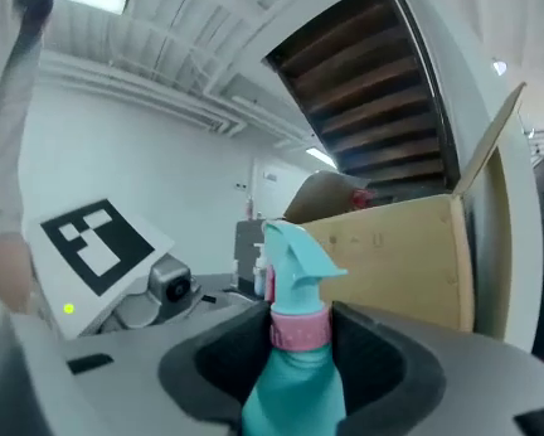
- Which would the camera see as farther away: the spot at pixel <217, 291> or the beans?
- not in view
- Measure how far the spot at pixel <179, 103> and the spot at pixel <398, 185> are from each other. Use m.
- 2.86 m
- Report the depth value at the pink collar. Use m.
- 0.09 m
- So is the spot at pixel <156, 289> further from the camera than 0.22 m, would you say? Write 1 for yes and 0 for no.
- 0
